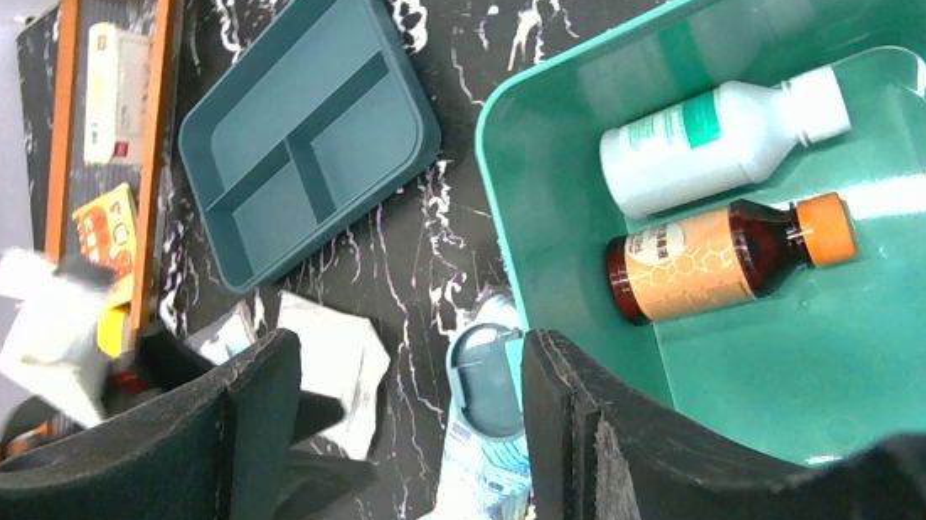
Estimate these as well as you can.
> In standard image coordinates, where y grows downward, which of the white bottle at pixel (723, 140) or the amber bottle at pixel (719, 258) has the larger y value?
the amber bottle
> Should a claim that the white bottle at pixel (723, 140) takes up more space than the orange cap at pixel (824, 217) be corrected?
no
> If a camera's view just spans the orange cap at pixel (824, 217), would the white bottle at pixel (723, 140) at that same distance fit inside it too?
no
